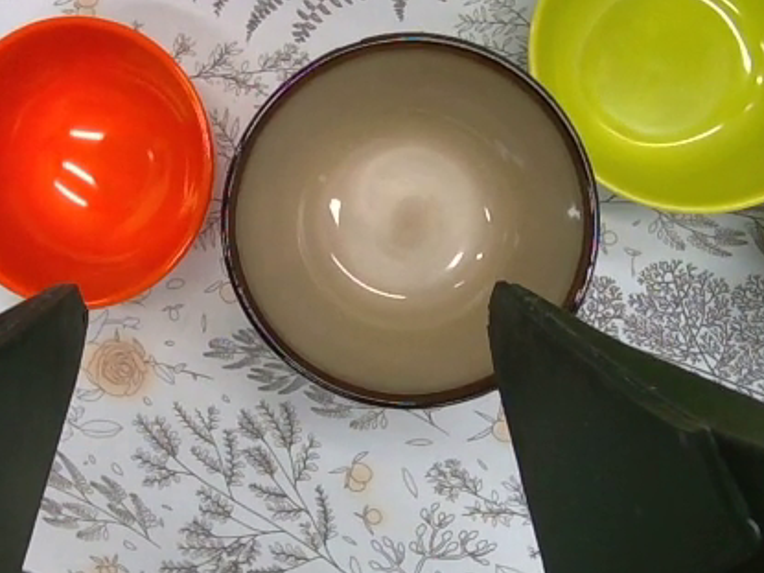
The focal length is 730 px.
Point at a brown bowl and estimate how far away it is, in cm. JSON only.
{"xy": [407, 175], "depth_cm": 26.6}
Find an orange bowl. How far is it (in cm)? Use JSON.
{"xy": [76, 144], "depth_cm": 30.3}
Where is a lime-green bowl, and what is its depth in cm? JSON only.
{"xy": [706, 43], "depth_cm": 28.0}
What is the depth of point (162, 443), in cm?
33.4
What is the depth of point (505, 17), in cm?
30.2
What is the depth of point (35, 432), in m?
0.121
